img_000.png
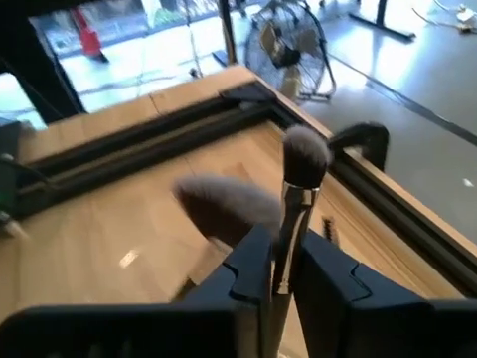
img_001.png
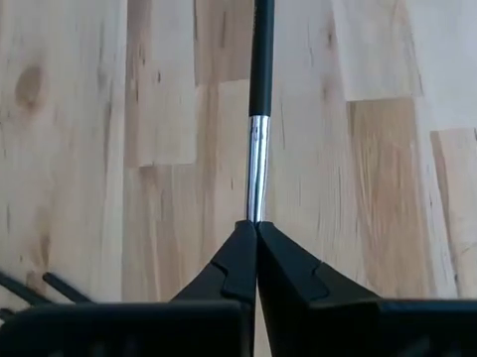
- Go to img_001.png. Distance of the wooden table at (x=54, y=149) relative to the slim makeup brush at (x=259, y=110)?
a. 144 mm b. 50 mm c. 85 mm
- a.
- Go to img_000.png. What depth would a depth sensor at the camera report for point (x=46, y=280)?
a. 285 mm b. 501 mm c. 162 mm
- a.
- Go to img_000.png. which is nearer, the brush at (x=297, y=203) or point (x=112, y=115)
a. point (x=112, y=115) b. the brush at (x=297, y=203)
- b.
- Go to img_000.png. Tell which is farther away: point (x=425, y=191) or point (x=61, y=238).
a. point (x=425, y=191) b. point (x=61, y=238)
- a.
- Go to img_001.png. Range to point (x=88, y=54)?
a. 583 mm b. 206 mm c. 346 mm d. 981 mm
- b.
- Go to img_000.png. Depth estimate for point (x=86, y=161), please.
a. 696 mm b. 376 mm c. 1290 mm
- b.
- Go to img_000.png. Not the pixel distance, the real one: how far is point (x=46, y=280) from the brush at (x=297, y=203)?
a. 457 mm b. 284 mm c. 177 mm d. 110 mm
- b.
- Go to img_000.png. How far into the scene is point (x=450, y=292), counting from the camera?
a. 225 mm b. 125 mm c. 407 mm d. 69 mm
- a.
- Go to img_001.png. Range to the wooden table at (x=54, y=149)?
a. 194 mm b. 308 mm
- a.
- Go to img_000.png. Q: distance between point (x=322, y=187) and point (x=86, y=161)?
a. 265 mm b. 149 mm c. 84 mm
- a.
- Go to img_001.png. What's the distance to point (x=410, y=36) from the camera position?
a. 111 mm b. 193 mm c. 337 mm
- b.
